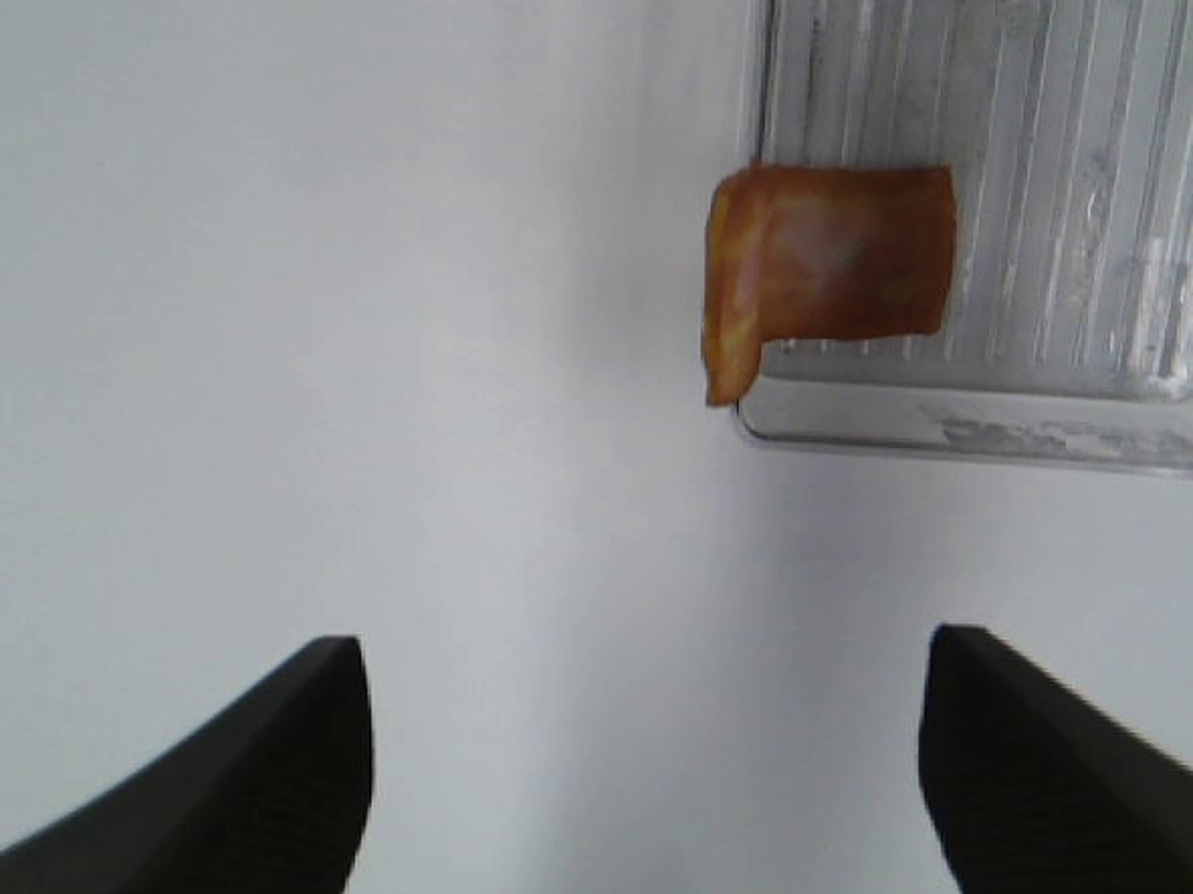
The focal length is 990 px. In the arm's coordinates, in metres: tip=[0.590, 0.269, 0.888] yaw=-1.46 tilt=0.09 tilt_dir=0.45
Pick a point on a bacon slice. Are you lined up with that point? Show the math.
Bacon slice: pixel (822, 253)
Going straight down, the gripper lands at: (650, 398)
Offset right in the picture ≈ 0.043 m
Offset up in the picture ≈ 0.041 m
Picture right, in the arm's axes = (cos(yaw), sin(yaw)) = (cos(-1.46), sin(-1.46)) = (0.111, -0.994)
Picture up, in the arm's axes = (-sin(yaw), cos(yaw)) = (0.994, 0.111)
Move = offset right * picture right + offset up * picture up = 0.043 * (0.111, -0.994) + 0.041 * (0.994, 0.111) = (0.046, -0.038) m
Goal = tip + move = (0.590, 0.269) + (0.046, -0.038) = (0.636, 0.231) m
Distance to move = sqrt(0.046^2 + (-0.038)^2) = 0.060 m
Lined up (within 0.02 m)? 0.060 >= 0.02, so no
